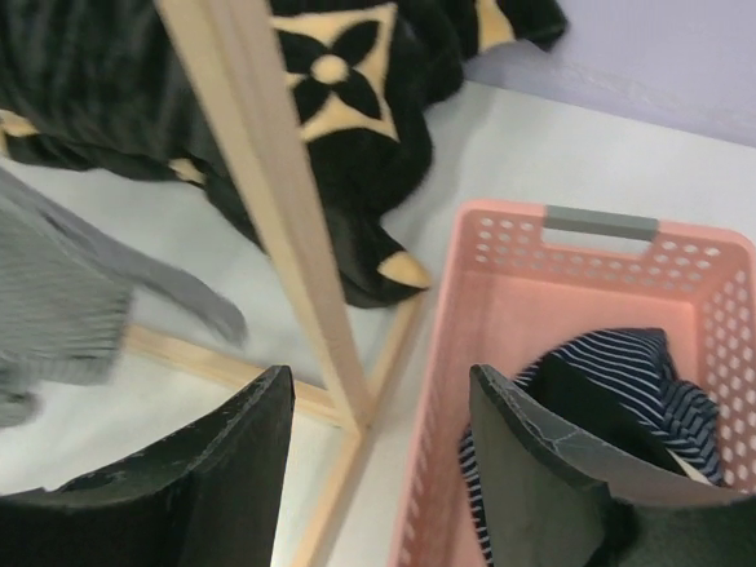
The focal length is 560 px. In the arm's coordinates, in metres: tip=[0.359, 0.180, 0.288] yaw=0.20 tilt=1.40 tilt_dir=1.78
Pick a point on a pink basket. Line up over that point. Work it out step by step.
Pink basket: at (534, 291)
Where the gripper would land: (403, 509)
Error right in the picture ≈ 0.110 m
Error up in the picture ≈ 0.185 m
Picture right, in the arm's axes = (cos(yaw), sin(yaw)) = (cos(0.20), sin(0.20)) = (0.980, 0.199)
Picture up, in the arm's axes = (-sin(yaw), cos(yaw)) = (-0.199, 0.980)
Move = error right · picture right + error up · picture up = 0.110 · (0.980, 0.199) + 0.185 · (-0.199, 0.980) = (0.071, 0.203) m
Goal = tip + move = (0.359, 0.180) + (0.071, 0.203) = (0.430, 0.383) m
Distance to move = √(0.071² + 0.203²) = 0.215 m
Lined up to begin with (within 0.02 m)? 0.215 ≥ 0.02, so no
